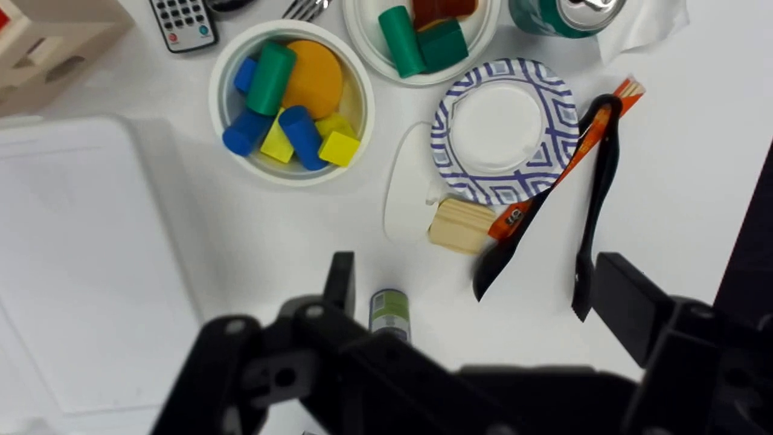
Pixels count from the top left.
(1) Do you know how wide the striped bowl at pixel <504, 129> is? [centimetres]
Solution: 15.1 centimetres
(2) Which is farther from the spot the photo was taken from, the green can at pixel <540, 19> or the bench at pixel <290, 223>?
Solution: The bench
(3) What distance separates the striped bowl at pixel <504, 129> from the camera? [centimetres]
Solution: 48.3 centimetres
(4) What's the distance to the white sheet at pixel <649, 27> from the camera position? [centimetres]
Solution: 42.5 centimetres
